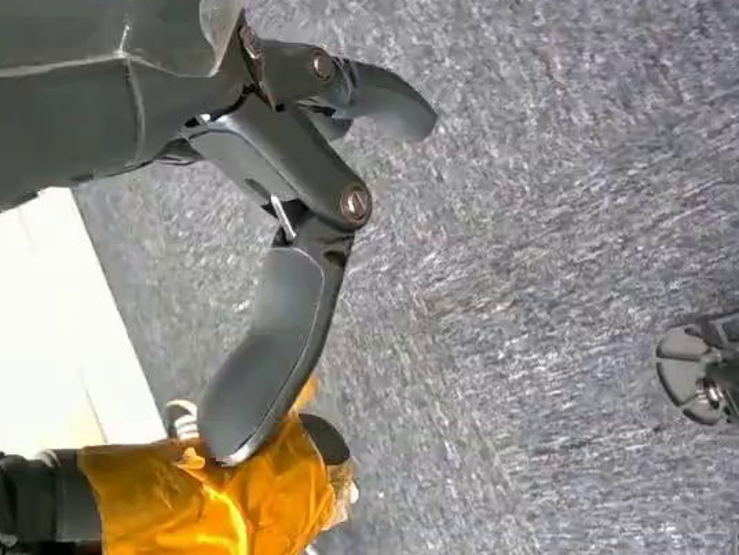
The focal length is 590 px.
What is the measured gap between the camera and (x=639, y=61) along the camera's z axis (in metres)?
0.55

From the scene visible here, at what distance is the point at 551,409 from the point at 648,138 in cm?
32.0

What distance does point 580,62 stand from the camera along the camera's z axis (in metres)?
0.58

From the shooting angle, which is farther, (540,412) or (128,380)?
(128,380)

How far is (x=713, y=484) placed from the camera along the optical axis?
602 mm

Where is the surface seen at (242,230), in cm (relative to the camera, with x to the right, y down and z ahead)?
(-22.3, -8.1, 102.5)

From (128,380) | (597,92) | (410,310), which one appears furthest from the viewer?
(128,380)

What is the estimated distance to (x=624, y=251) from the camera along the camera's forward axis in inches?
23.65

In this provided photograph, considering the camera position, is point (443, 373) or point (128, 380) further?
point (128, 380)

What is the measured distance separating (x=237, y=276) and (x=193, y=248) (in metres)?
0.13

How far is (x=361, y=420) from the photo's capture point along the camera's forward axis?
36.15 inches

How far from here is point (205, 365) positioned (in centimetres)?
119.9

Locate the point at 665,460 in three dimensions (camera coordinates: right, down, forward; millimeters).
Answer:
(311, 193, 627)

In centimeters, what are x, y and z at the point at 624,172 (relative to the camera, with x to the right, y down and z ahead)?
(24.5, -10.1, 58.3)

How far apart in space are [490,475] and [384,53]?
55.7 cm

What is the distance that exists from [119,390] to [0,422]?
10.48 inches

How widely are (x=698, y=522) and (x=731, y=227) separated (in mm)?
314

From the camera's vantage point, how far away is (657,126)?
55.4 cm

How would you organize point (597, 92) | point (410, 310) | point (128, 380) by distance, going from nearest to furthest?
point (597, 92) → point (410, 310) → point (128, 380)

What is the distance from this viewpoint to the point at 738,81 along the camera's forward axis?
1.662 feet

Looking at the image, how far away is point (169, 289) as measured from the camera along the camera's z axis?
122.2 centimetres

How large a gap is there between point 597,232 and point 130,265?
3.406ft
